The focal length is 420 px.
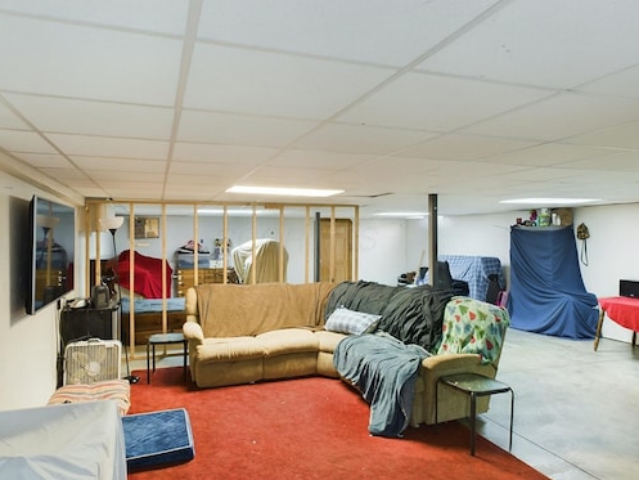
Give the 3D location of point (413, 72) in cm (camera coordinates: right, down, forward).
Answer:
(28, -51, 131)

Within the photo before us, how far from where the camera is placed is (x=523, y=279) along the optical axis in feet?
24.3

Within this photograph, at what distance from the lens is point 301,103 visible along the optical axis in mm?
1588

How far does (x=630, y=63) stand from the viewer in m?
1.28

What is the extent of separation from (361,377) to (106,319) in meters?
2.58

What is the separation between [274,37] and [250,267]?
5518 millimetres

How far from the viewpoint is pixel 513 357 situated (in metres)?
5.55

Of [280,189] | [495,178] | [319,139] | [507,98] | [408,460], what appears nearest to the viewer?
[507,98]

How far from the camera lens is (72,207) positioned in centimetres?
406

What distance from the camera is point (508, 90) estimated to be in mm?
1489

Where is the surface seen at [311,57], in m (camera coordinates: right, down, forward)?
(-0.02, -0.51, 1.18)

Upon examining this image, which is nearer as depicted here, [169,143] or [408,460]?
[169,143]

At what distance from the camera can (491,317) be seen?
12.0 feet

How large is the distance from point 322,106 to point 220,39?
62 cm

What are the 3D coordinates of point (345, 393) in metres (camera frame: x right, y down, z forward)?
(0.24, 1.48, 4.13)

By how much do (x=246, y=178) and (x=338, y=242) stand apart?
12.8 ft

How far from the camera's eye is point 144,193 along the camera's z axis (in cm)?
482

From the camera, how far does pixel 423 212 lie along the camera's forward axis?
341 inches

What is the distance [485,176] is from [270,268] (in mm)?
3662

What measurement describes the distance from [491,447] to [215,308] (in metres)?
3.15

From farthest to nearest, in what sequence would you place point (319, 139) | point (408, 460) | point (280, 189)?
point (280, 189)
point (408, 460)
point (319, 139)

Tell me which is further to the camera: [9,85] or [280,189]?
[280,189]

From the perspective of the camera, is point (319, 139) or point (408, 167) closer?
point (319, 139)
